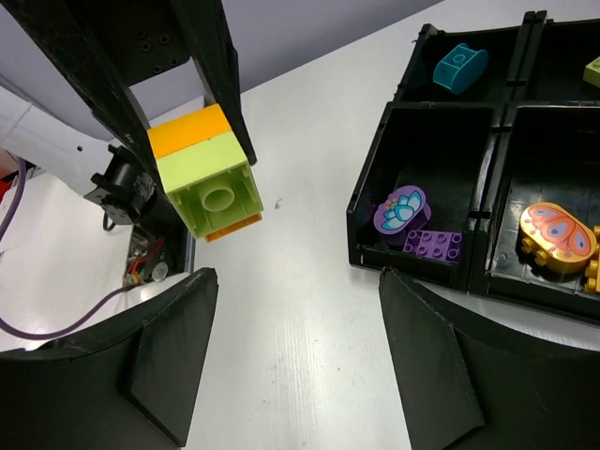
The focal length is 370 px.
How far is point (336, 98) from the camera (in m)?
0.57
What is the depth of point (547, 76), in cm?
43.5
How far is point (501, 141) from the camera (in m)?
0.33
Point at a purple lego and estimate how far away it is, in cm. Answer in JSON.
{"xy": [405, 211], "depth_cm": 38.9}
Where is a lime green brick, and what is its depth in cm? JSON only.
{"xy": [207, 178], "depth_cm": 13.1}
